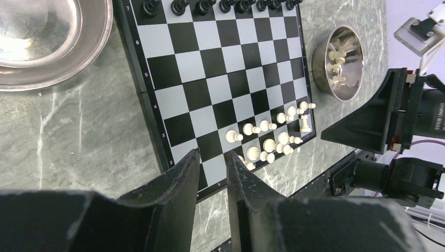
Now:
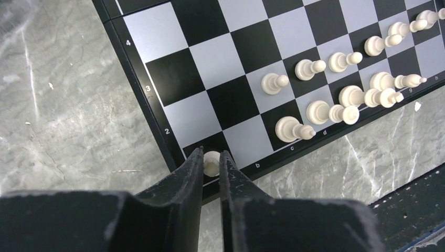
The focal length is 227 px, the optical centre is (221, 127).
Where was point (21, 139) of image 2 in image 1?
[65, 165]
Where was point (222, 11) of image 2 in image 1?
[209, 93]
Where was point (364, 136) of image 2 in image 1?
[272, 166]
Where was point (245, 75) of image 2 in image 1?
[217, 130]
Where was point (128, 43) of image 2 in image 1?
[155, 106]
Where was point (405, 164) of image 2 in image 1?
[291, 183]
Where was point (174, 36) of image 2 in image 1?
[182, 105]
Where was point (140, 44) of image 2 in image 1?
[162, 108]
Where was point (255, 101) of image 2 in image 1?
[221, 145]
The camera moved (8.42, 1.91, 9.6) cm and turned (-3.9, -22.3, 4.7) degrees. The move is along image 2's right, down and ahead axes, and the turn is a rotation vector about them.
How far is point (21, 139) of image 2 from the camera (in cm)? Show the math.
Same point in image 1: (65, 165)
Lens distortion: small
Corrected for the turn = (65, 165) rotated by (3.9, 22.3, -4.7) degrees = (175, 152)
Disparity in x = 175 − 21 = 154 px
Pixels from centre = 175 − 221 = -46 px
Depth = (focal length × move right − pixels from centre × move ahead) / disparity = (227 × 8.42 − (-46) × 9.6) / 154 = (1911.34 − (-441.6)) / 154 = 2352.94 / 154 = 15.3 cm
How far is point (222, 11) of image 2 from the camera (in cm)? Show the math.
Same point in image 1: (209, 93)
Lens distortion: small
Corrected for the turn = (209, 93) rotated by (3.9, 22.3, -4.7) degrees = (297, 72)
Disparity in x = 297 − 222 = 75 px
Pixels from centre = 297 − 221 = 76 px
Depth = (focal length × move right − pixels from centre × move ahead) / disparity = (227 × 8.42 − 76 × 9.6) / 75 = (1911.34 − 729.6) / 75 = 1181.74 / 75 = 15.8 cm
